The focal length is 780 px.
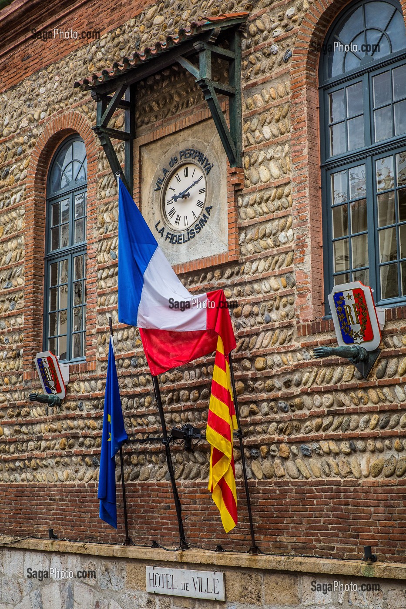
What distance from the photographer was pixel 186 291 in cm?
820

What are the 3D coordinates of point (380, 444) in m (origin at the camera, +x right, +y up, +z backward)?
(1.55, -1.22, -6.80)

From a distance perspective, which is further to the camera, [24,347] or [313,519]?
[24,347]

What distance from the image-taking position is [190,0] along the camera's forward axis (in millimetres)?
9461

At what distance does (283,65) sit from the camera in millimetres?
8250

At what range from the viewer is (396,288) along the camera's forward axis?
715 cm

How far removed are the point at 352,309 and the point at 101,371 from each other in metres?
4.14

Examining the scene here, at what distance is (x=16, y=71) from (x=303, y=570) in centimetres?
908

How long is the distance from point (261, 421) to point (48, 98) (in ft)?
21.1

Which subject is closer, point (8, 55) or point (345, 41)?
point (345, 41)

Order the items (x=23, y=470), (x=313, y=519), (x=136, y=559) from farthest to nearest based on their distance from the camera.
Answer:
(x=23, y=470), (x=136, y=559), (x=313, y=519)

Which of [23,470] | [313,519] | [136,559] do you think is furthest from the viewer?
[23,470]

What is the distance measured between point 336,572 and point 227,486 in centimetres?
132

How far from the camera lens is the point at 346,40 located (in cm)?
797

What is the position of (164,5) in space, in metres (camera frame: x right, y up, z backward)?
(-0.49, 3.79, -9.87)

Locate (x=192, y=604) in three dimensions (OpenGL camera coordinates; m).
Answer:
(-0.11, -3.14, -8.15)

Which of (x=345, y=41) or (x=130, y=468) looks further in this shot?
(x=130, y=468)

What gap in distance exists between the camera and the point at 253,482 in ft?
25.8

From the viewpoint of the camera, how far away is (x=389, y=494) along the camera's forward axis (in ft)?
21.9

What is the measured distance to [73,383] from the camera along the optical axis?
34.2ft

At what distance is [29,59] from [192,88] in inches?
165

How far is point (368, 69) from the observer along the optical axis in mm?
7664

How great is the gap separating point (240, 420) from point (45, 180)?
5656 millimetres
